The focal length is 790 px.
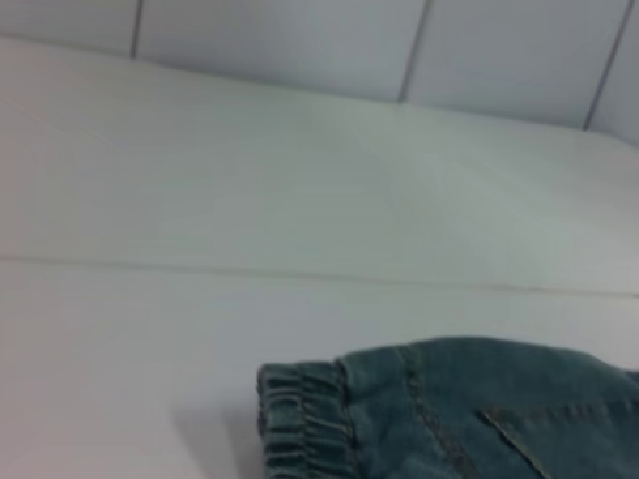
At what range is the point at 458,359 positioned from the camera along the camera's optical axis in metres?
0.444

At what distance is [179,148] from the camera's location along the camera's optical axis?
711 mm

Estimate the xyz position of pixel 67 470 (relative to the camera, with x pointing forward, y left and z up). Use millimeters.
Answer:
(321, 101, -93)

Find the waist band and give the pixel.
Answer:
(302, 437)

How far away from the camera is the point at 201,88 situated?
0.933 meters

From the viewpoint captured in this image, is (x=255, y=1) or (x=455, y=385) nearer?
(x=455, y=385)

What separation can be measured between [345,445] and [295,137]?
0.516 meters

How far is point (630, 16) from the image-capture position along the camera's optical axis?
4.138ft

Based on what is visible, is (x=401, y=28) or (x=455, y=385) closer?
(x=455, y=385)

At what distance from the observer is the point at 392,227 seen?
0.668 meters

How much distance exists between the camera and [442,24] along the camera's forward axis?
1.130 m

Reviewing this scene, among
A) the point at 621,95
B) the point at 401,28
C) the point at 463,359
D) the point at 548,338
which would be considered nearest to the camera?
the point at 463,359

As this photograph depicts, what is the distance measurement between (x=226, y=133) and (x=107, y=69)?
8.11 inches

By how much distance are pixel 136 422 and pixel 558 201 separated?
24.95 inches

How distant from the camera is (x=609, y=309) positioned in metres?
0.624

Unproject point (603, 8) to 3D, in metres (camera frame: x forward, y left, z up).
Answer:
(1.234, -0.431, 0.354)

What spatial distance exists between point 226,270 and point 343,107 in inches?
22.18

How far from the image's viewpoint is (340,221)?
649 mm
